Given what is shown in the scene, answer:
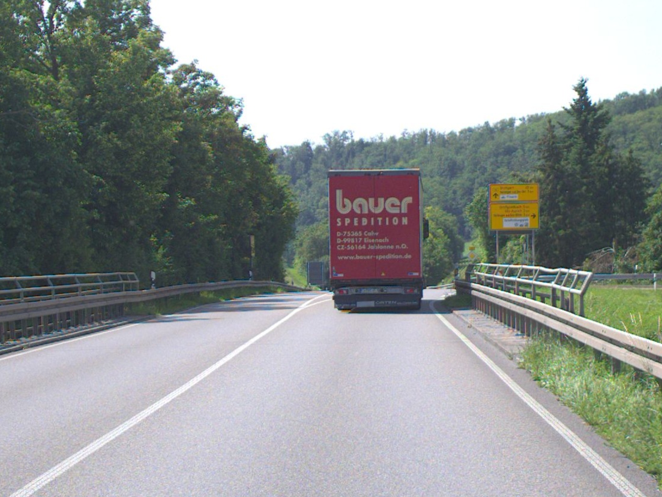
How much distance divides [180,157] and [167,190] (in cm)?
550

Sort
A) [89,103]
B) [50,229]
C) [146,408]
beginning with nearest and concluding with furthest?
[146,408], [50,229], [89,103]

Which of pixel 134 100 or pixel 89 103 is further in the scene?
pixel 134 100

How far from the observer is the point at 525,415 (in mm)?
19880

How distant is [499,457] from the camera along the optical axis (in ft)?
51.5

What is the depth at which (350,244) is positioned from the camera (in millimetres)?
56067

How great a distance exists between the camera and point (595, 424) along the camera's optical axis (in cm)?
1888

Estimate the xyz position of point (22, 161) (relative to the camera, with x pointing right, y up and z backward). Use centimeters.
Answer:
(-865, 242, -5777)

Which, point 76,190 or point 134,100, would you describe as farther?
point 134,100

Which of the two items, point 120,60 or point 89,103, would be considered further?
point 120,60

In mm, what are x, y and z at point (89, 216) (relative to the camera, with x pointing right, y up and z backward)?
(-6994, 929, -59645)

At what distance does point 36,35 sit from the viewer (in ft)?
193

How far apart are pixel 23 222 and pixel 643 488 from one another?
45.0 m

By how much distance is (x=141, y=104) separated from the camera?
221ft

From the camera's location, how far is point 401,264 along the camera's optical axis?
56325mm

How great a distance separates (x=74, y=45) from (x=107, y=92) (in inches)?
89.3

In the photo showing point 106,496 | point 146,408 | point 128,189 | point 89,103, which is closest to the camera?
point 106,496

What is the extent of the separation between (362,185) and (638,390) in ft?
118

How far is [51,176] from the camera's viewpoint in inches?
2295

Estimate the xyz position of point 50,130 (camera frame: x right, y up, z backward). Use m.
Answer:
(-8.51, 3.55, -62.55)

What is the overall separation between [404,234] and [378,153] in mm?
2301

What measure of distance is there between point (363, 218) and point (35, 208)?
9.35 meters

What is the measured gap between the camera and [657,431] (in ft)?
51.0
